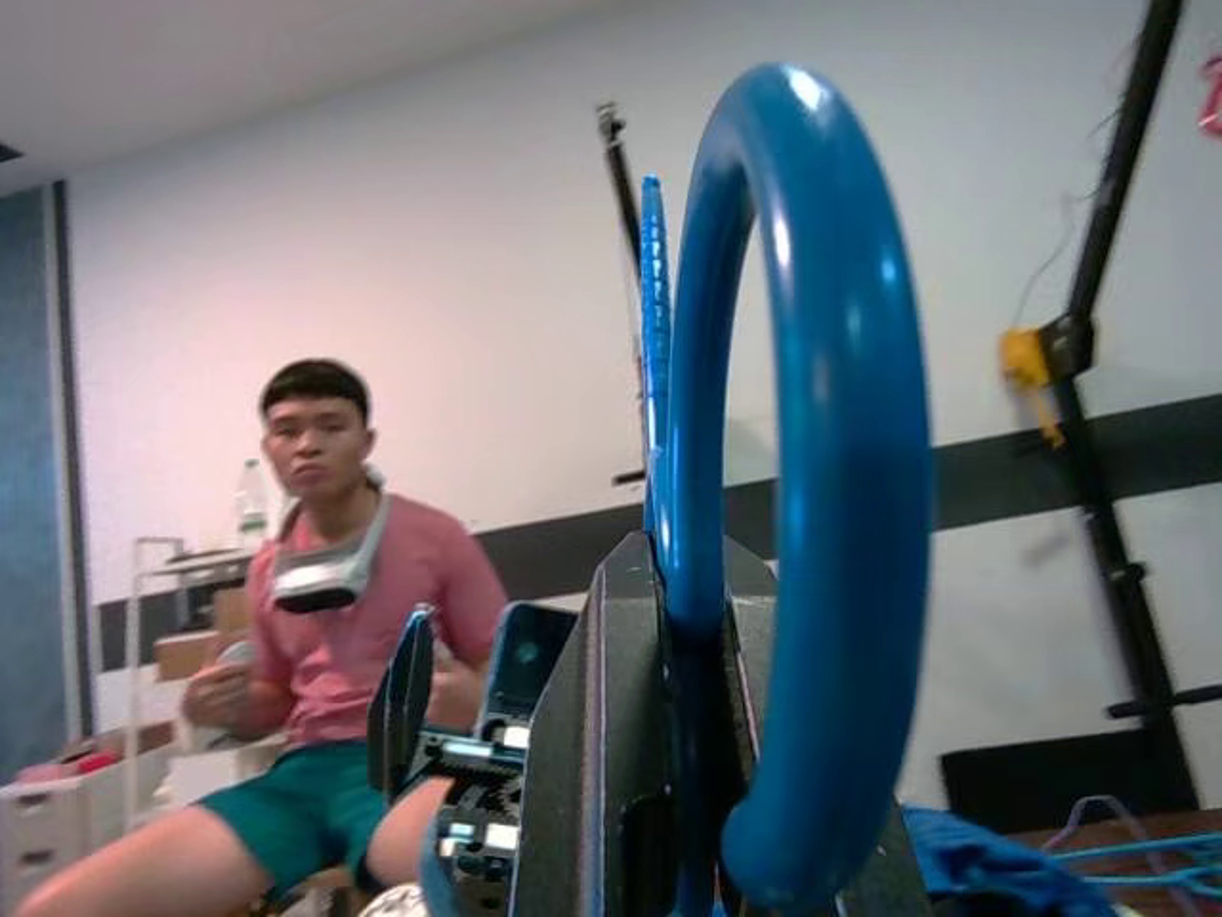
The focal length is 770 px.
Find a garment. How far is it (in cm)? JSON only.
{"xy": [308, 816], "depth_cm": 96.4}
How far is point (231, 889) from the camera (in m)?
0.912
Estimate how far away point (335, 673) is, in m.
1.174
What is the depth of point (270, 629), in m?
1.241
